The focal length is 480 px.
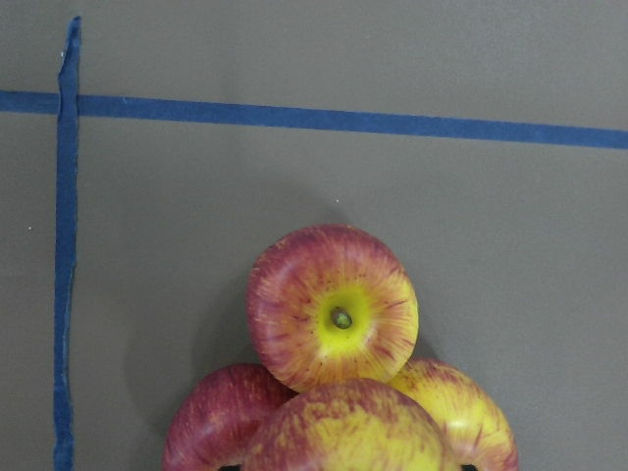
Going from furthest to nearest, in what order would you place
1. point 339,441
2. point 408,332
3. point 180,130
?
point 180,130 → point 408,332 → point 339,441

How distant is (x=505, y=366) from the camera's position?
0.753 ft

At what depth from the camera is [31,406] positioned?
8.05 inches

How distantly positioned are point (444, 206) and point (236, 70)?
111mm

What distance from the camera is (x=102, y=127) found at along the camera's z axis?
0.204 m

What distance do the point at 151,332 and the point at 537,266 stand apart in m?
0.180

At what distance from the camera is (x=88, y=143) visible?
204 millimetres

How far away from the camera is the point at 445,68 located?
0.725 ft

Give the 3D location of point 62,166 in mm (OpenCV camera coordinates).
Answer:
(-124, -29, 202)

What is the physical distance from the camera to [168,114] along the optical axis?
206 mm

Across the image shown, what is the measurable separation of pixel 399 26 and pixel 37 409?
23.2 centimetres

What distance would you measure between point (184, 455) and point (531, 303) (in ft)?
0.537

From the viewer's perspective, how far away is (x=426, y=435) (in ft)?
0.407

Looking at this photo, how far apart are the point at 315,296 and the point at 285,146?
0.083 metres

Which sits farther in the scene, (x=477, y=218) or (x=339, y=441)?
(x=477, y=218)

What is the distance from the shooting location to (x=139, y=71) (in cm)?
20.4

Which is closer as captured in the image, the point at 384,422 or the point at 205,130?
the point at 384,422

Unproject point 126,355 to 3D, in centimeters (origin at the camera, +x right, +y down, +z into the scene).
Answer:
(-10.0, 5.2, 20.8)

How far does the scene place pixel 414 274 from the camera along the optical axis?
8.75 inches

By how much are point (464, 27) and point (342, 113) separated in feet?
0.229

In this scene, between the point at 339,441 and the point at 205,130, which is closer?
the point at 339,441

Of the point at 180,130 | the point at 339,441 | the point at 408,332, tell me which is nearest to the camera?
the point at 339,441

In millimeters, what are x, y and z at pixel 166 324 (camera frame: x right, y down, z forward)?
(-83, 39, 210)
